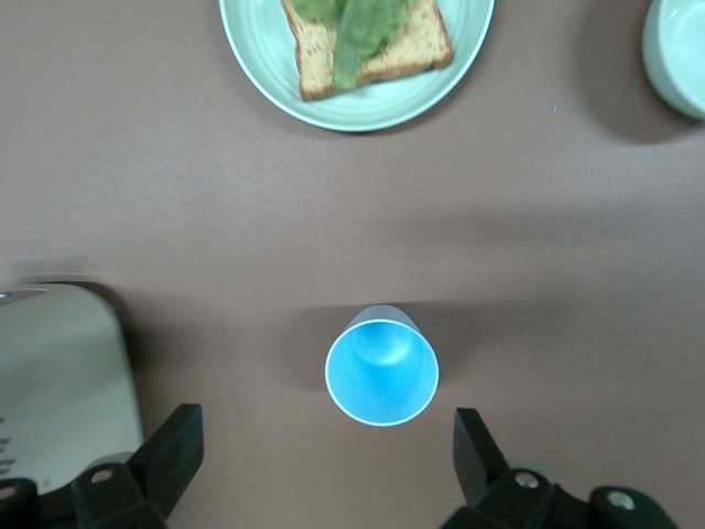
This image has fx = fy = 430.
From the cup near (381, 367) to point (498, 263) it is 5.2 inches.
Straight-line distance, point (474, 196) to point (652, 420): 10.0 inches.
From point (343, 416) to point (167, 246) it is 8.5 inches.
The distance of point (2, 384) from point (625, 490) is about 12.4 inches.
